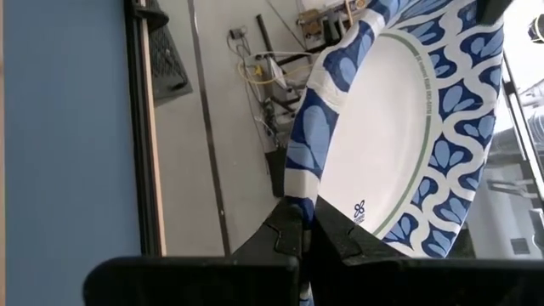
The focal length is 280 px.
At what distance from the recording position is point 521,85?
3522 mm

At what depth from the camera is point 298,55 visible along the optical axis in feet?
12.039

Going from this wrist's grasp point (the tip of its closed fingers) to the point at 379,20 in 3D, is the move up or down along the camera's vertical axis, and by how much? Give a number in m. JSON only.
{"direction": "up", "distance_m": 0.068}

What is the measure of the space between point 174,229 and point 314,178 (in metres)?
1.650

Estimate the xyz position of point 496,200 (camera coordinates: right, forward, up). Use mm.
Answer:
(3060, 3774, -645)

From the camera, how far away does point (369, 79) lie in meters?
0.157

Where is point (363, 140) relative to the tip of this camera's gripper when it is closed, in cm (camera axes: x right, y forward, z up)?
(4.2, 5.6, 2.6)

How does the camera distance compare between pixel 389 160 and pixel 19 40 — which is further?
pixel 19 40

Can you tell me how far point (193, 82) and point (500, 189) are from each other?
13.838 ft

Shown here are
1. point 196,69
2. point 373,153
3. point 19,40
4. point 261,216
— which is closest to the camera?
point 373,153

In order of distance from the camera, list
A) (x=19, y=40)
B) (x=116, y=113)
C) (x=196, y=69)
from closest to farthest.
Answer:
(x=19, y=40) → (x=116, y=113) → (x=196, y=69)

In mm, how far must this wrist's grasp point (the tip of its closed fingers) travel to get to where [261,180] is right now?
2598

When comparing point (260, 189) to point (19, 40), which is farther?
point (260, 189)

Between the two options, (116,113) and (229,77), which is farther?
(229,77)

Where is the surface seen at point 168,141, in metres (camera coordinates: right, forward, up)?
(-0.663, 1.676, 0.075)

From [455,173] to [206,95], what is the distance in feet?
7.005

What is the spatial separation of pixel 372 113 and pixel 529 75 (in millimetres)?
4689

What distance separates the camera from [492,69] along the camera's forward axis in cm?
17.0

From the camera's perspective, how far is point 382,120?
17.3 centimetres

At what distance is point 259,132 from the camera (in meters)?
2.897

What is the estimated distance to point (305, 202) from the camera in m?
0.085

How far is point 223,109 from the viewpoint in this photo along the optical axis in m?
2.349

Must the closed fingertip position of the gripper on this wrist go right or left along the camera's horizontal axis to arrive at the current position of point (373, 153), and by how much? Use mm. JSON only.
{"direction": "right", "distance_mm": 50}

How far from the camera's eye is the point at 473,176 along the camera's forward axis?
0.609ft

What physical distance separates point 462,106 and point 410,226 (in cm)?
9.0

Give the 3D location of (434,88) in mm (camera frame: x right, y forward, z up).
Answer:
(107, 185, 44)

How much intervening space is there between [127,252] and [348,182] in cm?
35.6
